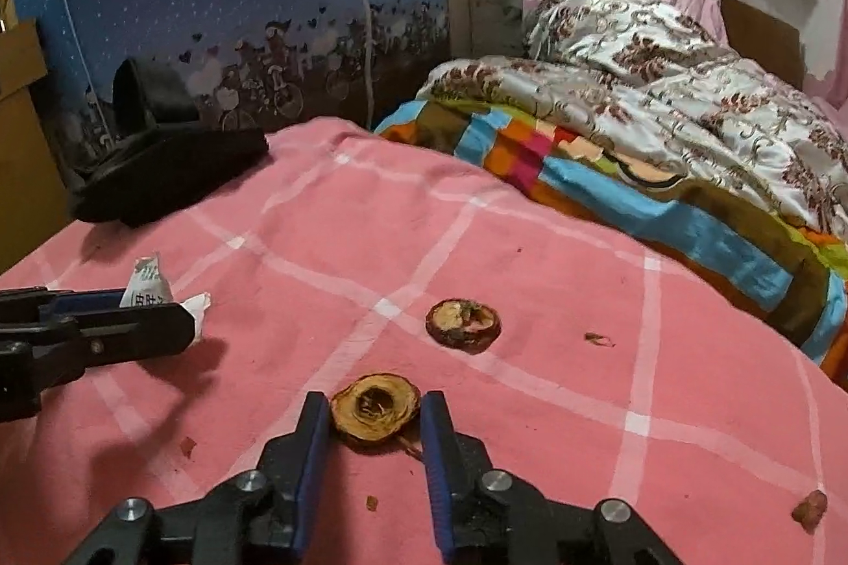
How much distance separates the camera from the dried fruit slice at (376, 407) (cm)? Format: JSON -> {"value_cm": 12.4}
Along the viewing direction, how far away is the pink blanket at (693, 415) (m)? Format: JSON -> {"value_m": 0.105}
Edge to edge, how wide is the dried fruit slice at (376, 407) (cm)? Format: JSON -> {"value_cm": 2.8}
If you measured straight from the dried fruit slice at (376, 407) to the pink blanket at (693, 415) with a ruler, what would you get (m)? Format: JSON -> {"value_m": 0.117}
